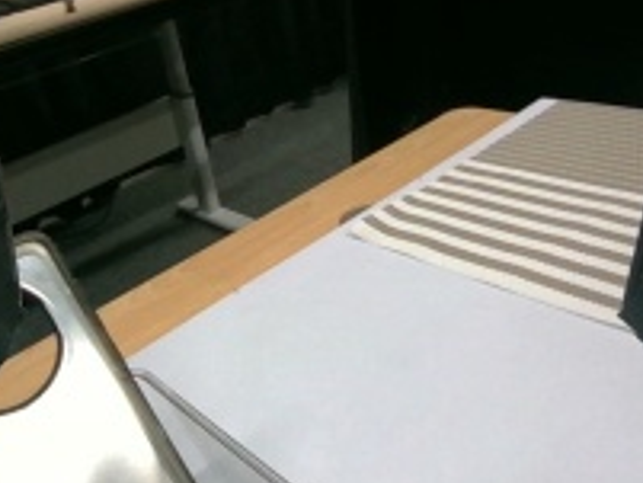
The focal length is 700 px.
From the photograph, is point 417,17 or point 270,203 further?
point 270,203

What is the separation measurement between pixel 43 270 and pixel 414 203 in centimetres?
32.0

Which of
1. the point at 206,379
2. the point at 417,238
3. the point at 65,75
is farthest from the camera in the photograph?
the point at 65,75

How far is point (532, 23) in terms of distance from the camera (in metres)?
1.437

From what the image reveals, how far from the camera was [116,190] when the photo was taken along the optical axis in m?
2.214

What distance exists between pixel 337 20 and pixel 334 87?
26.2 centimetres

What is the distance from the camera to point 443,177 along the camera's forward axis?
22.55 inches

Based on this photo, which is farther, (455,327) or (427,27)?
(427,27)

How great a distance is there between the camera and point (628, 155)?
1.831ft

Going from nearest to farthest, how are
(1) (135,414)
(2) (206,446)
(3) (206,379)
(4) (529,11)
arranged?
(1) (135,414)
(2) (206,446)
(3) (206,379)
(4) (529,11)

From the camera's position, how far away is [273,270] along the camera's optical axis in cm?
48.5

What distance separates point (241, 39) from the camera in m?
2.428

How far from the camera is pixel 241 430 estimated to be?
0.355m

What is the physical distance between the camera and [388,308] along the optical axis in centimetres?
42.9

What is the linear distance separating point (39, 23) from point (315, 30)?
1606 millimetres

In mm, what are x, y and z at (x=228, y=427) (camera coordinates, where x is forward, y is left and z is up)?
(358, 48, -95)

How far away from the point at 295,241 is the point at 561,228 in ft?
0.633

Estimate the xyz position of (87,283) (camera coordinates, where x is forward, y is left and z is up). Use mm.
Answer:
(1769, 607, -108)

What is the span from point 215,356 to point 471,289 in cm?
16.1

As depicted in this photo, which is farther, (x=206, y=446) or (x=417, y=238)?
(x=417, y=238)

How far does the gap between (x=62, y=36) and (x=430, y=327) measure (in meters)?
0.884

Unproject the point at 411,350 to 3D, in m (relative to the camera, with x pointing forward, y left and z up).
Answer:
(0.393, -0.049, -0.060)

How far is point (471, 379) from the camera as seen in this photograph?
36.7 centimetres
